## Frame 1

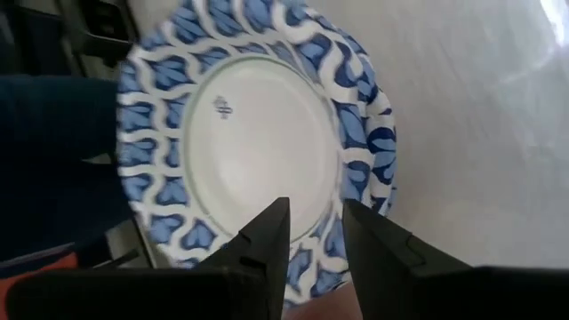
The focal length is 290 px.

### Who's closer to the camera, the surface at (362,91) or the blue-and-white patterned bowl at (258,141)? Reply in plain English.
The surface at (362,91) sits closer.

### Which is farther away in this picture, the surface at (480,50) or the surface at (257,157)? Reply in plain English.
The surface at (257,157) is further.

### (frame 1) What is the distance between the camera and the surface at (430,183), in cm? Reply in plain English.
I'd estimate 14.8 cm.

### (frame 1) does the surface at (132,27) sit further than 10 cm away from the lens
Yes

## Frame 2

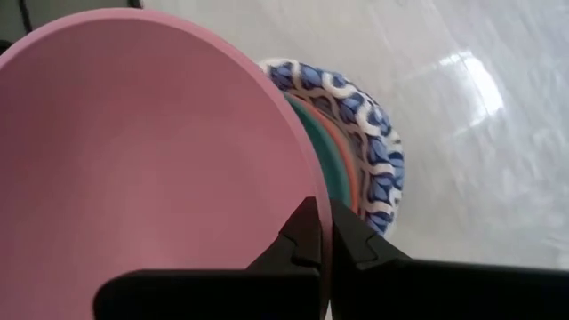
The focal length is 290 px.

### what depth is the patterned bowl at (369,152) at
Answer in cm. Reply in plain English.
Around 19.4 cm.

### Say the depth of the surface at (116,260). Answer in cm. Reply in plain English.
Roughly 13.7 cm.

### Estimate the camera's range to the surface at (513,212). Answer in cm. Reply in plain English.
Roughly 19.9 cm from the viewpoint.

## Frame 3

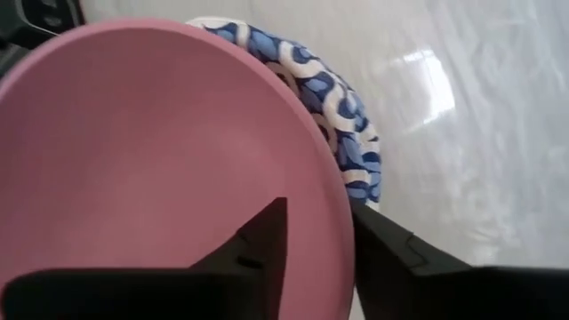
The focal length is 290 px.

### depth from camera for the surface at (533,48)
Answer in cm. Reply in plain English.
The surface at (533,48) sits about 18.0 cm away.

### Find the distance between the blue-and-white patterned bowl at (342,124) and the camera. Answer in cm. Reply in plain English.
Its depth is about 13.7 cm.

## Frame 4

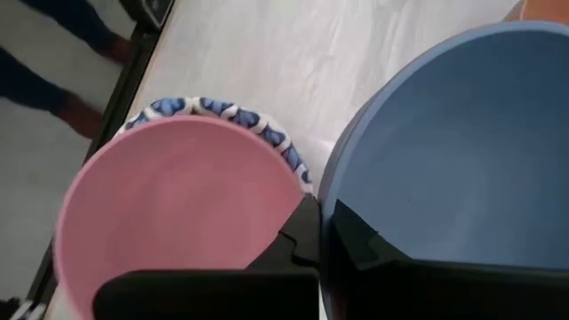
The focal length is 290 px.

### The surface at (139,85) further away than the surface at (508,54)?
Yes

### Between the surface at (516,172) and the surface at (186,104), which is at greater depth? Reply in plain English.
That's the surface at (186,104).

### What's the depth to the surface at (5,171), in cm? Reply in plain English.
Looks like 92.2 cm.

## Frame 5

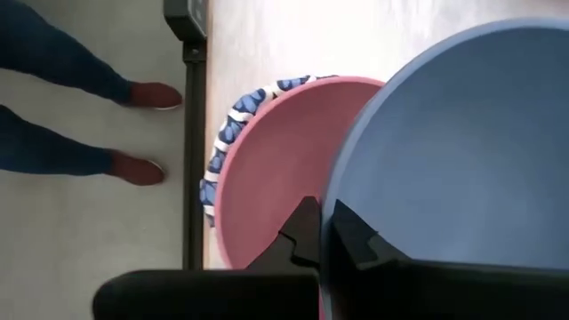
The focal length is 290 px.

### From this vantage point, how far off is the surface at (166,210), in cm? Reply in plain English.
The camera is 102.8 cm from the surface at (166,210).

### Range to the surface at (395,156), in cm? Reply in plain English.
That's 12.9 cm.

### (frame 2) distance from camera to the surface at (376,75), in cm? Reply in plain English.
About 23.8 cm from the camera.

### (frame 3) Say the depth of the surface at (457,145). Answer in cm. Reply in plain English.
19.3 cm.

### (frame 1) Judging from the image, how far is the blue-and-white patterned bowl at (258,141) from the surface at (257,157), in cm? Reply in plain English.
I'd say 1.1 cm.

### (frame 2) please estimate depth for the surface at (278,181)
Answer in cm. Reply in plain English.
That's 11.6 cm.

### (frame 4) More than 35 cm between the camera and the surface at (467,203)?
No

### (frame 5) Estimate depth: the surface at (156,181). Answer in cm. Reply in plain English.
97.8 cm.

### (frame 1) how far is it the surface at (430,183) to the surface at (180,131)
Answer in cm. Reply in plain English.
~16.4 cm

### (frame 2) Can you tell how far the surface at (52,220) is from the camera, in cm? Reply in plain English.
13.3 cm or so.

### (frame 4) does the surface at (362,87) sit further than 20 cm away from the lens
Yes

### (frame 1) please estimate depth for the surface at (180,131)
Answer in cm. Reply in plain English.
20.5 cm from the camera.

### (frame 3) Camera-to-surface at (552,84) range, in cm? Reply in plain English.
18.0 cm or so.

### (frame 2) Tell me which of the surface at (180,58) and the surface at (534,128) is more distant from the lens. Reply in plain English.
That's the surface at (534,128).

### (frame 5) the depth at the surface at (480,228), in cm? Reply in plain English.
That's 14.6 cm.

